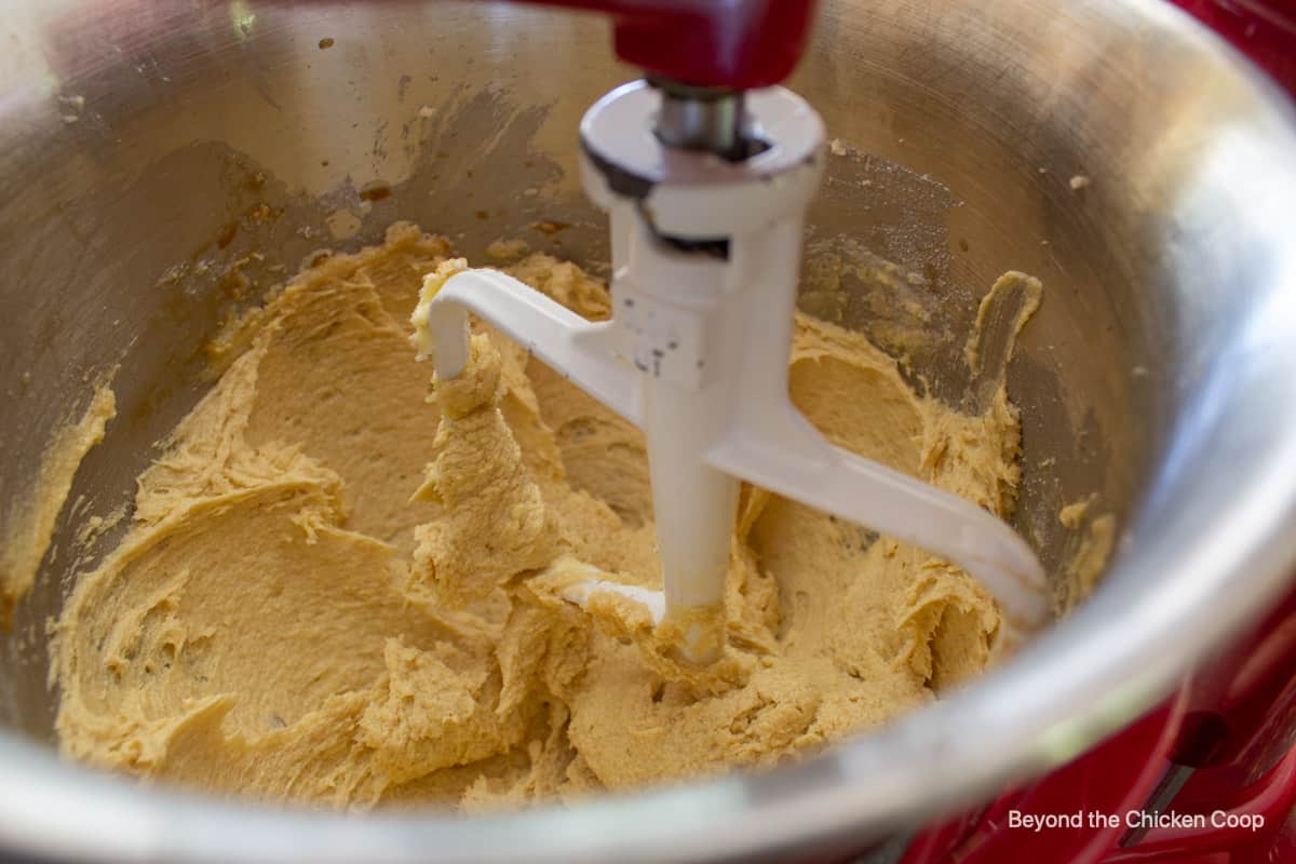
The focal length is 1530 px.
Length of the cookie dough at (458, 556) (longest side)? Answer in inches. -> Approximately 7.1in
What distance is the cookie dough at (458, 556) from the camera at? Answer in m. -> Approximately 0.287m
